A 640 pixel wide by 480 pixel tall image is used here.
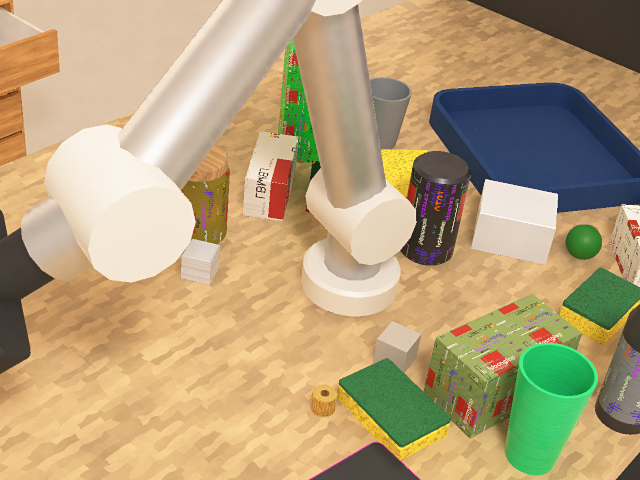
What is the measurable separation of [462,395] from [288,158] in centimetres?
40.9

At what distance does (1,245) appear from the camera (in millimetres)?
781

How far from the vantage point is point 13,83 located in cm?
220.3

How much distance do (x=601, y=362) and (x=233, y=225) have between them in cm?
45.0

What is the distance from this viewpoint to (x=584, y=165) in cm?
140.0

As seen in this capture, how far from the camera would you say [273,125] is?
4.622ft

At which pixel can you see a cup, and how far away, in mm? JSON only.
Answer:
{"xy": [546, 411], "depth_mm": 889}

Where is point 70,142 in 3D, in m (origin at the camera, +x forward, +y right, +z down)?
(0.753, -0.185, -0.072)

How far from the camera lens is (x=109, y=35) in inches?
136.36

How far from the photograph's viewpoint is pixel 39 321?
105.0 centimetres

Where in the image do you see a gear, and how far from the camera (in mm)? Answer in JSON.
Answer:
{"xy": [323, 400], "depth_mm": 971}

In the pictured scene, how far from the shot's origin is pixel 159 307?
3.560 feet

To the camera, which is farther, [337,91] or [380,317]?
[380,317]

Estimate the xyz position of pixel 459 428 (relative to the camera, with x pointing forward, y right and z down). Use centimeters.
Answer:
(98.6, 13.6, 18.3)

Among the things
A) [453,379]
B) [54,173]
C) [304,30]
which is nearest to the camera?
[54,173]

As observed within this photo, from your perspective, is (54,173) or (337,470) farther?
(337,470)

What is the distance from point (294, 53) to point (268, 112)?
0.203 meters

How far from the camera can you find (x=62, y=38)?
3412 millimetres

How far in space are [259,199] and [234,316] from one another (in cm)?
18.5
